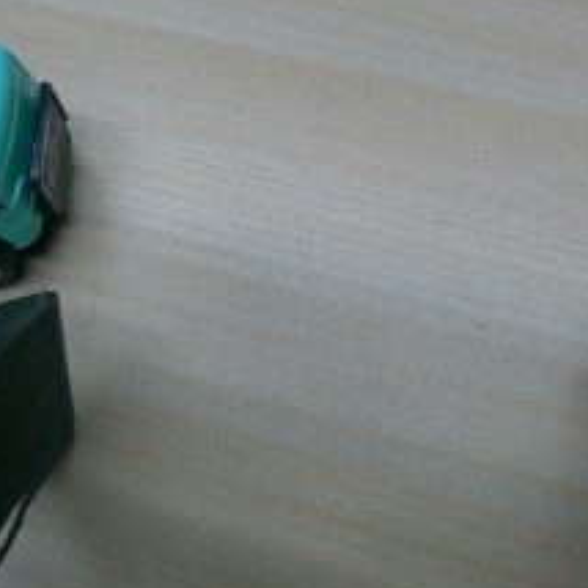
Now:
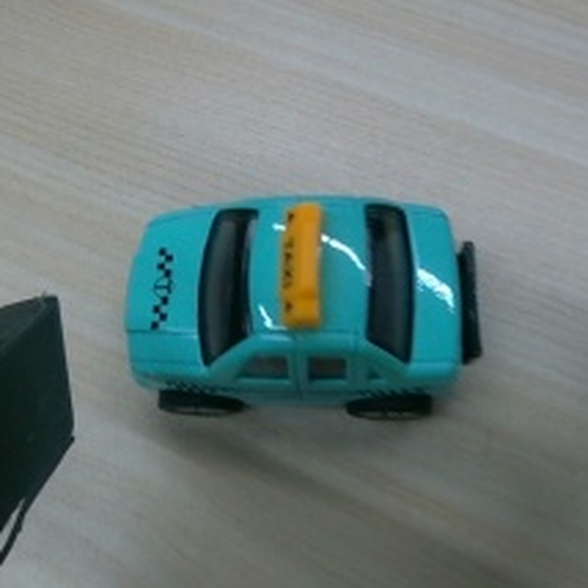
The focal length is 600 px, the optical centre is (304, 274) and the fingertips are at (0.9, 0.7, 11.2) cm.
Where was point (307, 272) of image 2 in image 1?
out of view
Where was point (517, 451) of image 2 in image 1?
[127, 307]
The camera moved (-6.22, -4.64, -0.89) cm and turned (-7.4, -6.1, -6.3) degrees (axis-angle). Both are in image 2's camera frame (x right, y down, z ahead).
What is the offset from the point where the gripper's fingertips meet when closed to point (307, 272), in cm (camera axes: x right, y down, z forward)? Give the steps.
Same point in image 1: out of view, so can't triangulate
Depth by eye: about 9.3 cm
Right of the camera = (x - centre x) * depth / focal length = (307 - 304) * 9.3 / 600 = 0.0 cm
Down from the camera = (y - centre y) * depth / focal length = (272 - 274) * 9.3 / 600 = 0.0 cm
Offset = (right, down, depth) - fingertips = (0.0, 0.0, 9.3) - (0.9, 0.7, 11.2) = (-0.9, -0.7, -1.9) cm
Would closing now pinch that exact spot? maybe
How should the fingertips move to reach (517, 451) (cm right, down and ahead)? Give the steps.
Same point in image 1: (127, 307)
Lens distortion: small
Without the rotation = (127, 307) rotated by (7.4, 6.1, 6.3) degrees = (196, 214)
Shift in x = 196 - 517 = -321 px
Pixels from centre = 196 - 304 = -108 px
Depth = (focal length * move right - pixels from centre * move ahead) / shift = (600 * (-6.22) - (-108) * (-0.89)) / (-321) = (-3732 - 96.12) / (-321) = -3828.12 / (-321) = 11.9 cm
Right of the camera = (x - centre x) * depth / focal length = (517 - 304) * 11.9 / 600 = 4.2 cm
Down from the camera = (y - centre y) * depth / focal length = (451 - 274) * 11.9 / 600 = 3.5 cm
Offset = (right, down, depth) - fingertips = (4.2, 3.5, 11.9) - (0.9, 0.7, 11.2) = (3.3, 2.8, 0.7) cm
Would closing now pinch that exact spot? no
